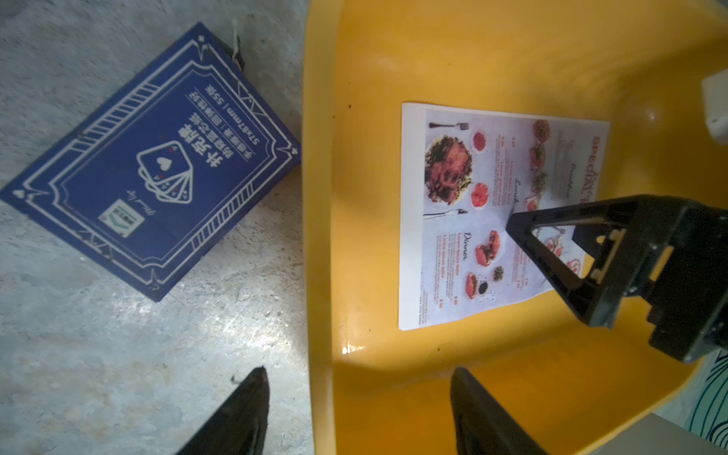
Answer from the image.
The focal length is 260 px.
how far left or right do the fingers have to go to be in line with the yellow plastic tray at pixel [612, 60] Right by 171mm.
How far should I advance the hand so its fingertips are level with the yellow plastic tray at pixel [612, 60]? ~140mm.
Seen from my wrist camera, is the yellow plastic tray at pixel [612, 60] above or below my line, and how far? Up by 107mm.
